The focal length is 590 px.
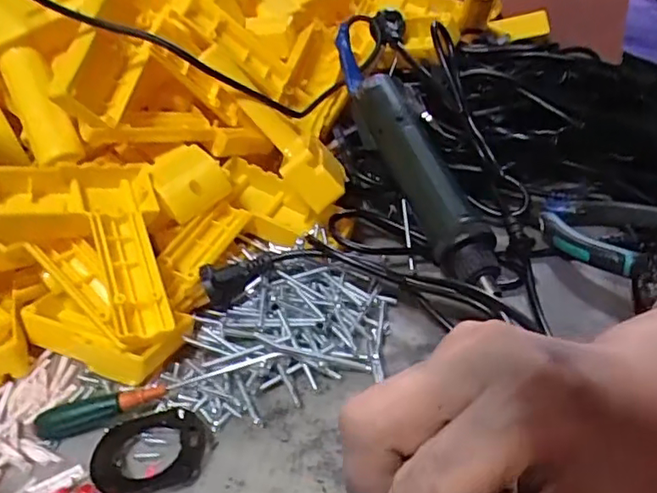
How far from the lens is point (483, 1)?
613 millimetres

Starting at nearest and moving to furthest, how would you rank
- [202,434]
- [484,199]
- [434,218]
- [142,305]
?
[202,434], [142,305], [434,218], [484,199]

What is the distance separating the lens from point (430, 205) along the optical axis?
1.427 feet

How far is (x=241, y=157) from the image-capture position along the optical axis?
49.2 centimetres

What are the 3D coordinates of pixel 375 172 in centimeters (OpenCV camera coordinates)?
(3.8, -6.1, 48.4)

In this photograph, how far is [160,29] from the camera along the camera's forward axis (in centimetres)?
45.8

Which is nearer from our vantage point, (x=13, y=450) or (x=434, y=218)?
(x=13, y=450)

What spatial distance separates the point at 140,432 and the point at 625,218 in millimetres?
370

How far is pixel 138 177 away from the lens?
17.67 inches

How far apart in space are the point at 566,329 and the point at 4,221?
359 millimetres

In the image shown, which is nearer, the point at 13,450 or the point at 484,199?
the point at 13,450

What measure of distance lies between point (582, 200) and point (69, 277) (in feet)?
1.273

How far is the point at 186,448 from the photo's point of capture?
1.035ft

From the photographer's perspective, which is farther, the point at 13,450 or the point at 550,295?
the point at 550,295

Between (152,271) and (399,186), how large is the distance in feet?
0.645

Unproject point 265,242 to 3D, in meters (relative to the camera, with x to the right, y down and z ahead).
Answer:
(-0.049, -0.003, 0.465)

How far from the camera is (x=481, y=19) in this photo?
2.121 feet

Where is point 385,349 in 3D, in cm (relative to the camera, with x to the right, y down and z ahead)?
(3.5, 6.4, 37.0)

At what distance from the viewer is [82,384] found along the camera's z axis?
374 mm

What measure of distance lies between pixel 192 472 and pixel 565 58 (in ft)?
1.533

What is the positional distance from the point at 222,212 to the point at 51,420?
0.189 meters

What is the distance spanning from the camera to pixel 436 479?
151 mm

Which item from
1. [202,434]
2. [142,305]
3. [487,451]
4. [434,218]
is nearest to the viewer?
[487,451]
